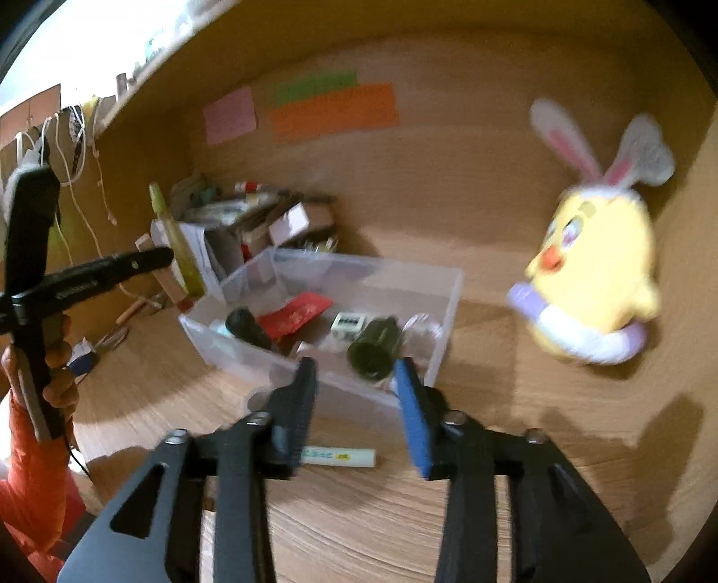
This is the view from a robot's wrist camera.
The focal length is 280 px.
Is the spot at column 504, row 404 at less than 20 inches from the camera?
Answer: Yes.
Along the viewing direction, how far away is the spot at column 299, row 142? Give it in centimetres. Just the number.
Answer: 36.9
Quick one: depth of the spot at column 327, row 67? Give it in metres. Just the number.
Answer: 0.280
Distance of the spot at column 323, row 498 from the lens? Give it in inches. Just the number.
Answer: 6.6
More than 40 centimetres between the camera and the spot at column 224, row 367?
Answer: No.
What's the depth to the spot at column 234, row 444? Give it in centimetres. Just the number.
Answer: 6.1
